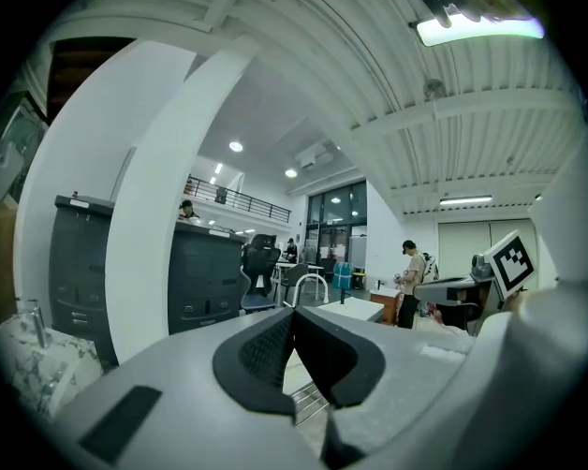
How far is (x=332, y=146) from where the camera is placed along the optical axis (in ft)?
14.34

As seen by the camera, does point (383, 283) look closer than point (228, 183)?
Yes

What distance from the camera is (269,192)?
272.78 inches

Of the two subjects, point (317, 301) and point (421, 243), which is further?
point (421, 243)

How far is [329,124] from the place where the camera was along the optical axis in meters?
1.30

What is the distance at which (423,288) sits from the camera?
6.94 inches

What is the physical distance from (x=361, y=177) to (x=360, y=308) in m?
5.26

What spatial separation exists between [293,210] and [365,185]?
3.86 metres

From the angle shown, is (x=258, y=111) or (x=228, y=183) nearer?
(x=258, y=111)

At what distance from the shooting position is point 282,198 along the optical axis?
7.53 meters

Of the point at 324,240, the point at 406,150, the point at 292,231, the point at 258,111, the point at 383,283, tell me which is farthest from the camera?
the point at 292,231

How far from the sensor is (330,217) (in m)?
6.27

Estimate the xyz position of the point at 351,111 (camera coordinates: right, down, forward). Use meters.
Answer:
(0.666, -1.438, 1.283)

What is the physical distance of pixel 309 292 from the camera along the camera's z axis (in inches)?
133.94

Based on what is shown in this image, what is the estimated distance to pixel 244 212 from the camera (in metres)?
6.01

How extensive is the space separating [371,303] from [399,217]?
3.48 meters

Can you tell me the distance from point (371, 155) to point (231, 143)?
4.83 meters

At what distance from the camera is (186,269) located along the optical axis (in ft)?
2.15

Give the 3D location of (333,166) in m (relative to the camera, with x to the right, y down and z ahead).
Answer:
(1.624, -2.828, 5.381)

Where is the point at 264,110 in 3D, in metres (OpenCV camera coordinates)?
(-0.825, -3.505, 3.187)

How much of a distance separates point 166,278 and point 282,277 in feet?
6.59

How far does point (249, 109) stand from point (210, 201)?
11.657 feet

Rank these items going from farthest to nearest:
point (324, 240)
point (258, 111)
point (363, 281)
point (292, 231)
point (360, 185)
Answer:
point (292, 231)
point (324, 240)
point (360, 185)
point (363, 281)
point (258, 111)
